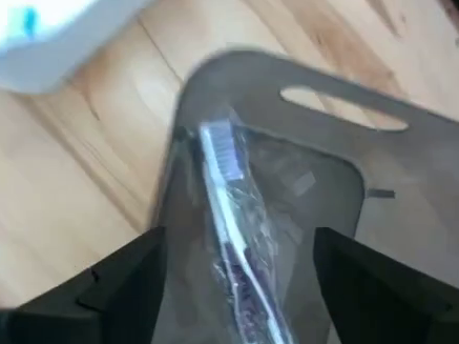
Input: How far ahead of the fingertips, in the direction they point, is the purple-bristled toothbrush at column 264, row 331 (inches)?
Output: Around 2 in forward.
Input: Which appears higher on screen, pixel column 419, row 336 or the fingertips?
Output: The fingertips are higher in the photo.
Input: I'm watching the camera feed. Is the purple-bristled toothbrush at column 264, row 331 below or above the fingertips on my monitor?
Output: In the photo, the purple-bristled toothbrush at column 264, row 331 is below the fingertips.
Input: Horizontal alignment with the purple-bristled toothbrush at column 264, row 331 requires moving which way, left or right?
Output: Confirmed: right.
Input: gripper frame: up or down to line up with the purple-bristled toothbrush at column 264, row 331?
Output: Move down.
